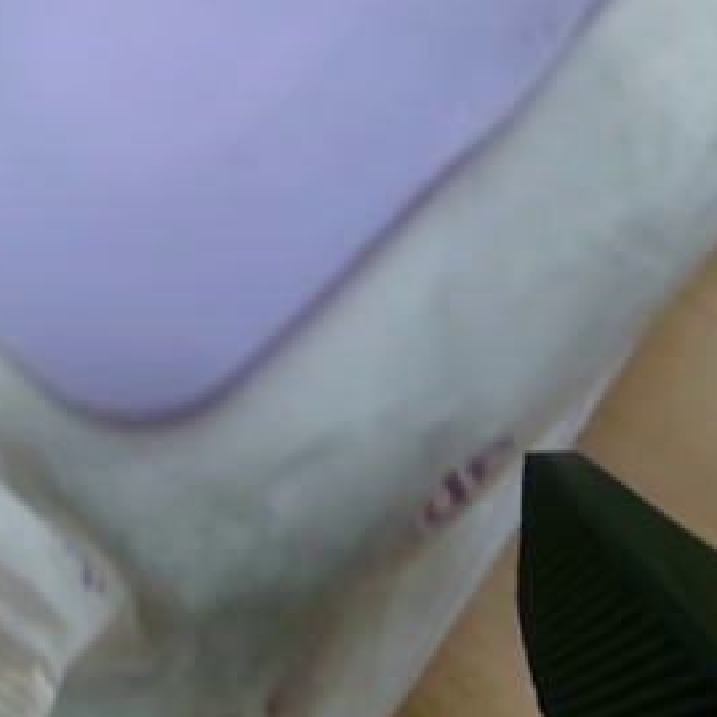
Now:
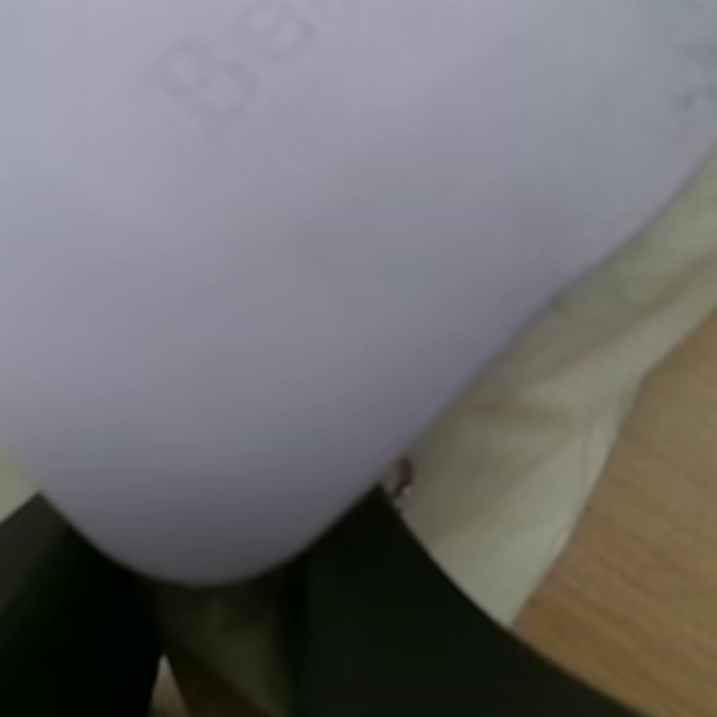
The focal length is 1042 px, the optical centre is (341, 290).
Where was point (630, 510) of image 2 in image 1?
hidden
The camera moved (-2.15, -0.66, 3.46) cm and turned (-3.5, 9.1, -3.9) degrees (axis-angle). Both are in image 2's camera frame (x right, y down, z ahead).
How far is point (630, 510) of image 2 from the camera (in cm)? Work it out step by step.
Same point in image 1: hidden, so can't triangulate
Estimated depth: about 13.6 cm
